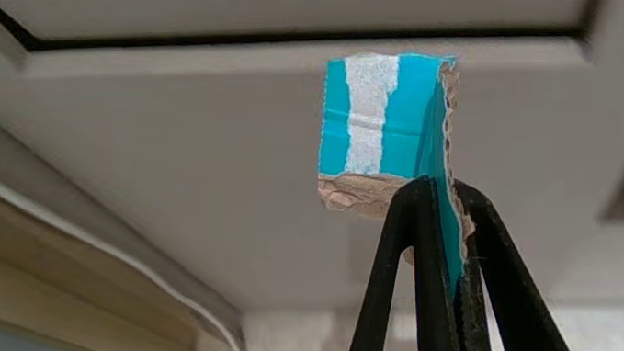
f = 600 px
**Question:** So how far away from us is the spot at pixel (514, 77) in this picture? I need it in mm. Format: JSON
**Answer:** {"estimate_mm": 287}

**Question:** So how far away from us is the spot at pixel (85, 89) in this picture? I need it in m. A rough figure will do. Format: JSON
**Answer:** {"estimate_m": 0.35}

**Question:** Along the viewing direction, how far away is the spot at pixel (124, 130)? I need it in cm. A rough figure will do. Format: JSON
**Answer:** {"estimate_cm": 39}

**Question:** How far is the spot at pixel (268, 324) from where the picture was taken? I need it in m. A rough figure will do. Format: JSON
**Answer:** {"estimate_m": 0.84}

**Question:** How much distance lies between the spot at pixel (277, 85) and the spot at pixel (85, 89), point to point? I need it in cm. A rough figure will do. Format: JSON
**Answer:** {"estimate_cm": 11}

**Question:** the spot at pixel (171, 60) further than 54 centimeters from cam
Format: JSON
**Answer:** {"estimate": false}

